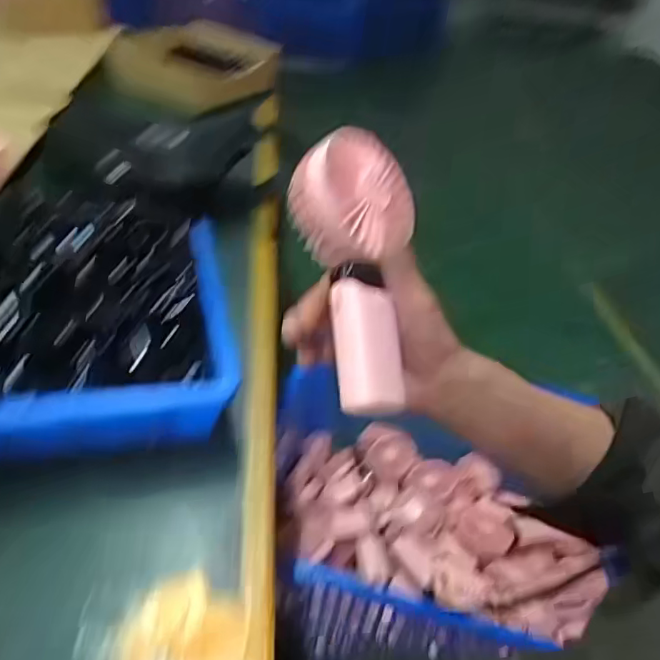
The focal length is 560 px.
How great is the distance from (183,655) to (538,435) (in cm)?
27.2

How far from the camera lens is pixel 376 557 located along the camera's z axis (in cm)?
87.9

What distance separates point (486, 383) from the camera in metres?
0.385

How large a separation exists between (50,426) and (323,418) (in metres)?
0.796

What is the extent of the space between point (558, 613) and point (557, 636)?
33 millimetres

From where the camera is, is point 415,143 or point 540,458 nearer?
point 540,458

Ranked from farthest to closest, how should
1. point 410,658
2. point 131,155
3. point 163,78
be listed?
point 163,78 → point 410,658 → point 131,155

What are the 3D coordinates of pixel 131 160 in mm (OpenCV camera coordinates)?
(-235, -201, 663)

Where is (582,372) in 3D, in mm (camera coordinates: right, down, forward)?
(914, 154, 2026)

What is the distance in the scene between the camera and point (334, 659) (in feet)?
2.575

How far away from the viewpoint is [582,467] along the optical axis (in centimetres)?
40.5

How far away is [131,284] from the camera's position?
466 mm

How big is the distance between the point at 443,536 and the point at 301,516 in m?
0.267

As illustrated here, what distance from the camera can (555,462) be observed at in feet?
1.323

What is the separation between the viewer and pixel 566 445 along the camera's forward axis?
0.405m

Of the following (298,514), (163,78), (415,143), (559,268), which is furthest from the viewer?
(559,268)

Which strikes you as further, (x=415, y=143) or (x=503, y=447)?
(x=415, y=143)

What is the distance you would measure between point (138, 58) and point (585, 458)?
2.929ft

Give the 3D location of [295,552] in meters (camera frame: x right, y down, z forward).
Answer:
(-0.062, 0.396, 0.997)

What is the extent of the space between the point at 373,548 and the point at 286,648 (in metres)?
0.222

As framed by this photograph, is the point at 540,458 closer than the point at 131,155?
Yes

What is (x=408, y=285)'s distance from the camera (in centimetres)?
35.4

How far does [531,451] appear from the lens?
0.400 meters
